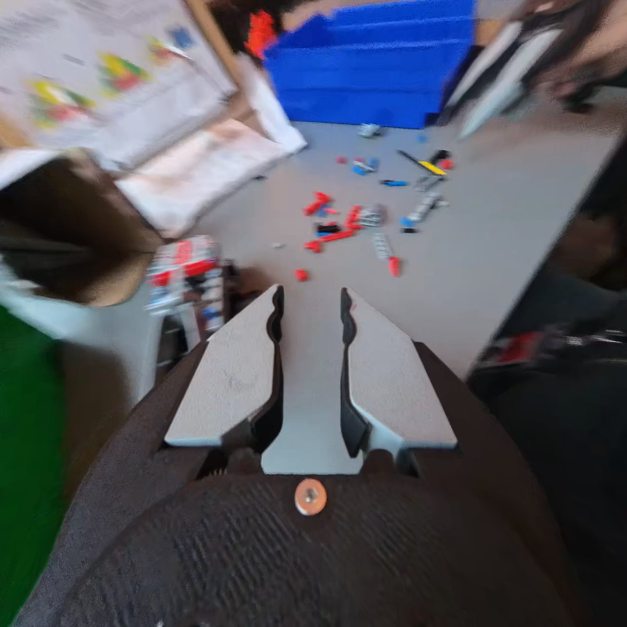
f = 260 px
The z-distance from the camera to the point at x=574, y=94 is 312 mm.
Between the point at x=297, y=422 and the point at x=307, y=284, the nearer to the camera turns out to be the point at x=297, y=422.
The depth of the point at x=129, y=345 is 280 mm.
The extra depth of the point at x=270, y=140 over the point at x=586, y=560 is 316 mm.
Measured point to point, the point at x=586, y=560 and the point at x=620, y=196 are 909 mm apart.
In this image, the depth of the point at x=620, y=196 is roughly 655 mm.
